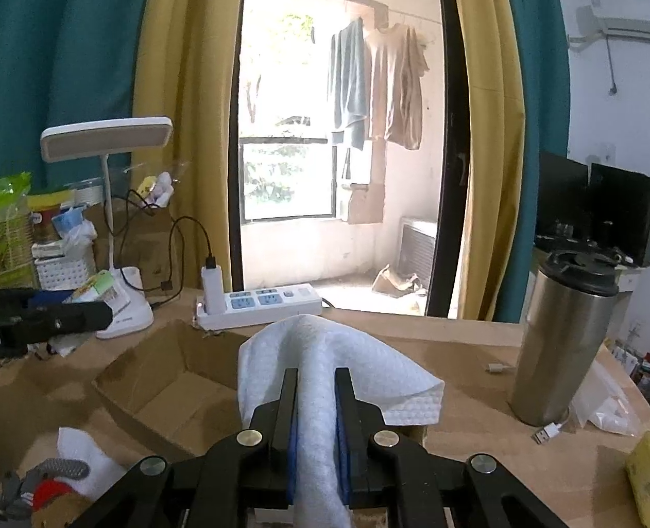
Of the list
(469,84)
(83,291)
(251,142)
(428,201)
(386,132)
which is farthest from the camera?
(428,201)

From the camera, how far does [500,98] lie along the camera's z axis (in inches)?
28.89

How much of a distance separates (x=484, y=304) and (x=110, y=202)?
102.7 cm

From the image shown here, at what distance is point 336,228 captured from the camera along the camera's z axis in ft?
8.362

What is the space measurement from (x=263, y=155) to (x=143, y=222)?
1.944 m

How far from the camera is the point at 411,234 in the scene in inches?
99.42

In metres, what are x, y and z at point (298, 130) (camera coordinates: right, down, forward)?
(-0.185, -0.987, 2.202)

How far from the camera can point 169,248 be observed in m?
0.510

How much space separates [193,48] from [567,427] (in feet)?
2.804

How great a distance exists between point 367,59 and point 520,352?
5.787 ft

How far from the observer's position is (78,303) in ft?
0.486

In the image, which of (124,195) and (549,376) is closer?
(549,376)

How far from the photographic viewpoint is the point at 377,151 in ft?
7.887

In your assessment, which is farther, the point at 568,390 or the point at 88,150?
the point at 88,150

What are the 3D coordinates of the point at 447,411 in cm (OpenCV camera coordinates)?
(12.5, 14.6, 27.9)

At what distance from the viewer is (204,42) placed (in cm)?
48.9

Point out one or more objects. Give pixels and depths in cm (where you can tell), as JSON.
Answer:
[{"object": "steel tumbler", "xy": [562, 343], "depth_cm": 21.4}, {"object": "USB cable", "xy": [547, 433]}, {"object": "white cloth", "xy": [320, 369], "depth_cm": 10.7}]

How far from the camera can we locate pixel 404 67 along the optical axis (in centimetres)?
141.7
